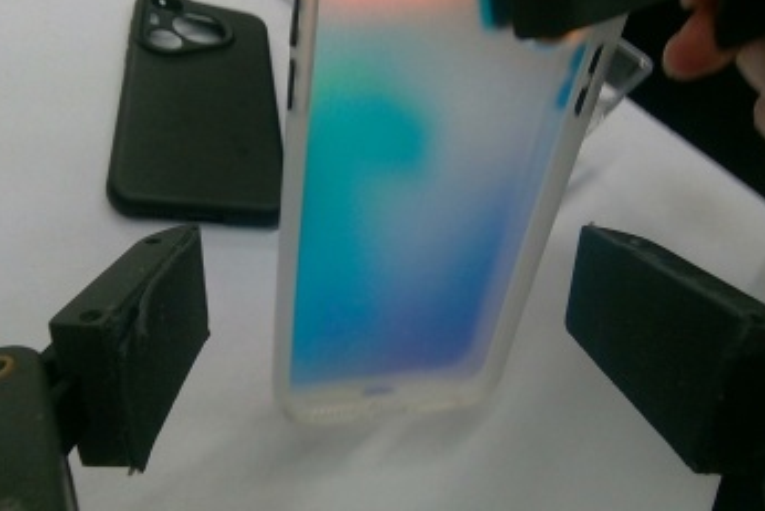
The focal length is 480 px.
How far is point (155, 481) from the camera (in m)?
0.145
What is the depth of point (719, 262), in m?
0.315
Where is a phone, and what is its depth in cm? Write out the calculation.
Position in the image: (195, 153)
Edges: (120, 100), (276, 112)
Span in pixels = √((276 − 120)² + (112 − 100)²) = 156 px
Real span ≈ 7.4 cm
Distance from the camera = focal length × real span ÷ span in pixels = 480 × 7.4 ÷ 156 = 22.8 cm
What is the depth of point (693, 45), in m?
0.139
